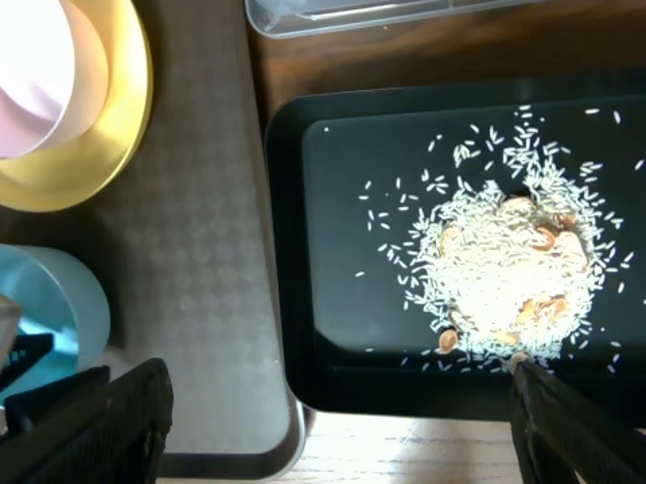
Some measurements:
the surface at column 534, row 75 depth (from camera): 9.6 inches
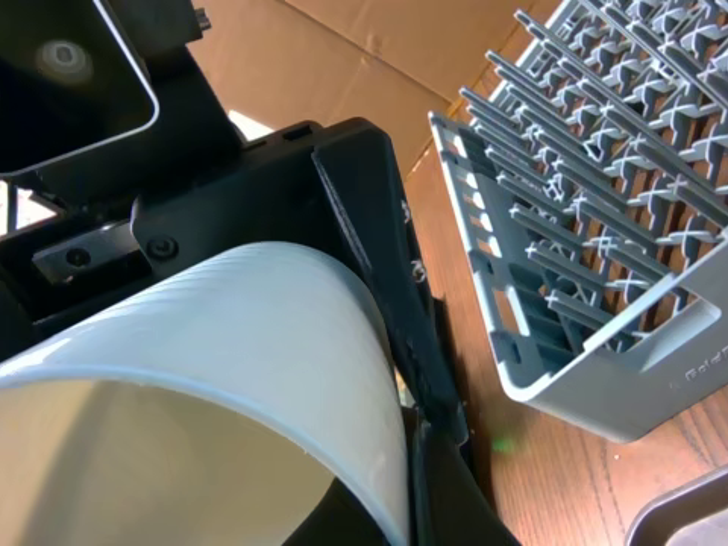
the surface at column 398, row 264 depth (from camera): 4.3 inches
